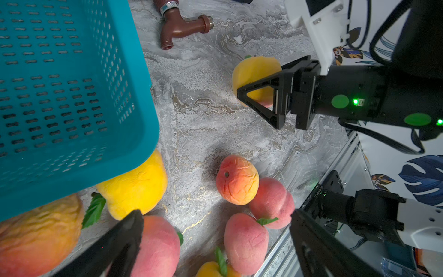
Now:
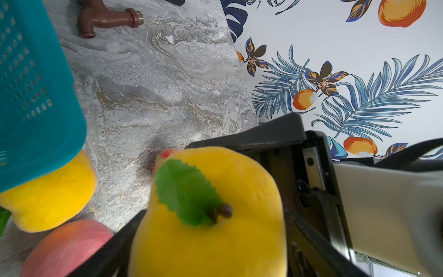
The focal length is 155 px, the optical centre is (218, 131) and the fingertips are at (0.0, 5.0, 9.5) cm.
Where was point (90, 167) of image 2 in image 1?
[162, 168]
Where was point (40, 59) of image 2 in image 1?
[128, 67]
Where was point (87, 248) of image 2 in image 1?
[156, 247]
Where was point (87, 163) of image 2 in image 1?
[160, 163]
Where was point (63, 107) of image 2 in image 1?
[142, 109]
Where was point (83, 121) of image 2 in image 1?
[157, 123]
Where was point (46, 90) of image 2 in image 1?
[131, 94]
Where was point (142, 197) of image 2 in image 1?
[205, 202]
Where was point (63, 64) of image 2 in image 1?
[144, 69]
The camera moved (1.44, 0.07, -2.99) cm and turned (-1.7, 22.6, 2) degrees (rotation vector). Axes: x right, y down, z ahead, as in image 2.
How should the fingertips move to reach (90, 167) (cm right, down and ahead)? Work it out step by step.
Match in image 1: (162, 168)
Lens distortion: small
With the camera's turn undone = (162, 168) rotated by (1.7, -22.6, -2) degrees = (79, 176)
Disparity in x = 79 - 90 = -11 px
Pixels from centre = 79 - 218 = -139 px
Depth = (focal length * move right - pixels from centre * move ahead) / disparity = (155 * 1.44 - (-139) * (-2.99)) / (-11) = (223.2 - 415.61) / (-11) = -192.41 / (-11) = 17.5 cm
Right of the camera ≈ -14.4 cm
Down from the camera ≈ 3.9 cm
From the fingertips = (right, down, depth) - fingertips = (-14.4, 3.9, 17.5) - (0.0, 5.0, 9.5) = (-14.4, -1.1, 8.0) cm
If I closed now, would that point be between the fingertips? no
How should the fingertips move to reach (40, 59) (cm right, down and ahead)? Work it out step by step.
Match in image 1: (128, 67)
Lens distortion: small
With the camera's turn undone = (128, 67) rotated by (1.7, -22.6, -2) degrees = (7, 38)
Disparity in x = 7 - 40 = -33 px
Pixels from centre = 7 - 218 = -211 px
Depth = (focal length * move right - pixels from centre * move ahead) / disparity = (155 * 1.44 - (-211) * (-2.99)) / (-33) = (223.2 - 630.89) / (-33) = -407.69 / (-33) = 12.4 cm
Right of the camera ≈ -14.2 cm
Down from the camera ≈ -5.4 cm
From the fingertips = (right, down, depth) - fingertips = (-14.2, -5.4, 12.4) - (0.0, 5.0, 9.5) = (-14.2, -10.4, 2.9) cm
If I closed now, would that point be between the fingertips? no
